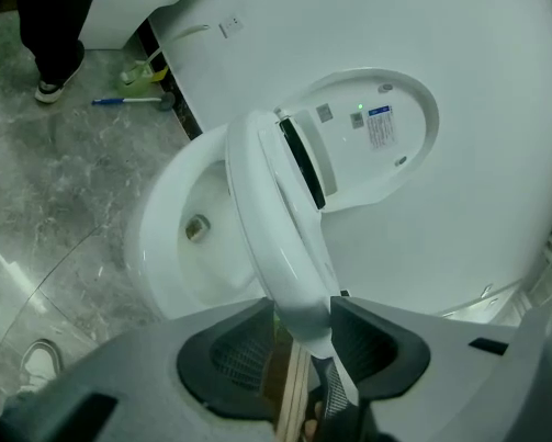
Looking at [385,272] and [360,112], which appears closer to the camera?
[360,112]

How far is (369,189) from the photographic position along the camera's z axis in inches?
20.60

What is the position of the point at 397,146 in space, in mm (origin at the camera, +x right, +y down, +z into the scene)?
(420, -266, 453)

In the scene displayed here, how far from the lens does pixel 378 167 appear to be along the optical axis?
0.499 m

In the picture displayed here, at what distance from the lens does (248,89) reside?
53.7 centimetres

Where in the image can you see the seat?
(279, 213)

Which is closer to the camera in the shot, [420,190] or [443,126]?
[443,126]

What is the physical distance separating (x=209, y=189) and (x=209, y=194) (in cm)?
2.0

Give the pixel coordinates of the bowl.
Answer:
[182, 233]

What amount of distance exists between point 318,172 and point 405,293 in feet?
4.041

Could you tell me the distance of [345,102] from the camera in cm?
40.2

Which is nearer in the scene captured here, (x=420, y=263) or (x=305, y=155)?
(x=305, y=155)

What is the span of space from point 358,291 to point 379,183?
0.910 m

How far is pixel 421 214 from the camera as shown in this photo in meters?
0.615

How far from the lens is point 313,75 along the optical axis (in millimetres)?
449

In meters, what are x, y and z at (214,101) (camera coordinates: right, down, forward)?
(-0.273, -0.497, 0.598)

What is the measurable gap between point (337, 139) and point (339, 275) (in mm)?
869

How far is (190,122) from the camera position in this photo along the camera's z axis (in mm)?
675

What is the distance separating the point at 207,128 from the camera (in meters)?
0.677
